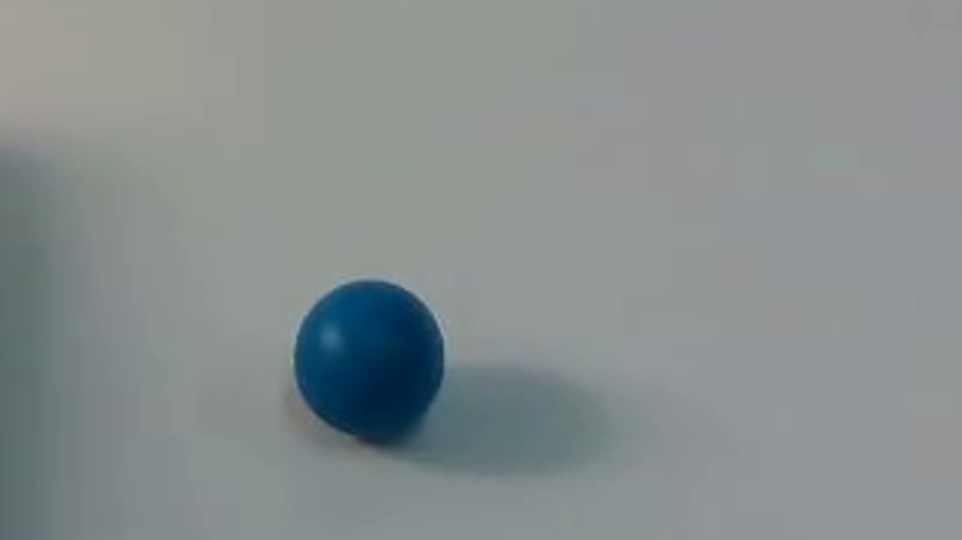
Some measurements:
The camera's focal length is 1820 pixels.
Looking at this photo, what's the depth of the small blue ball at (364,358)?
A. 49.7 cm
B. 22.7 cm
A. 49.7 cm

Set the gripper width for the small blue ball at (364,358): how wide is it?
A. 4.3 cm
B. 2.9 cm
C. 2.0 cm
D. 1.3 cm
A. 4.3 cm

